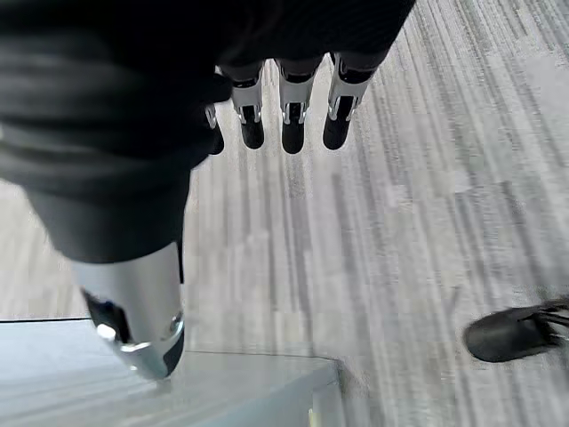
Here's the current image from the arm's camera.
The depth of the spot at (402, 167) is 54 centimeters.
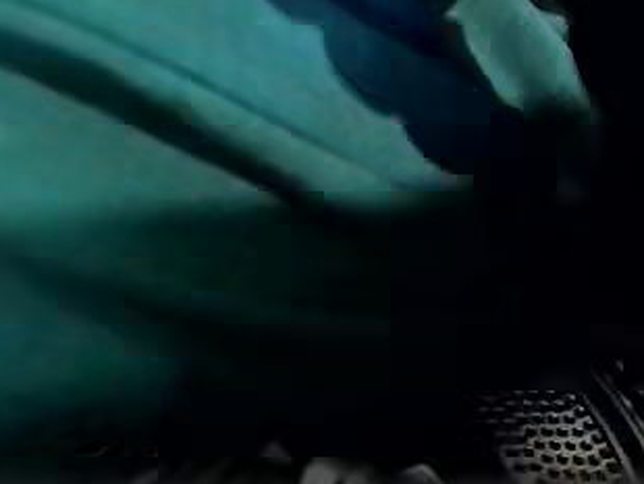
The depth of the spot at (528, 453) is 8 centimeters.
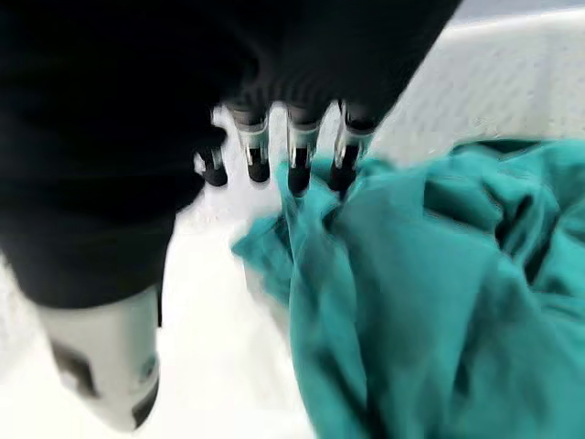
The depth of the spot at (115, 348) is 8 centimeters.
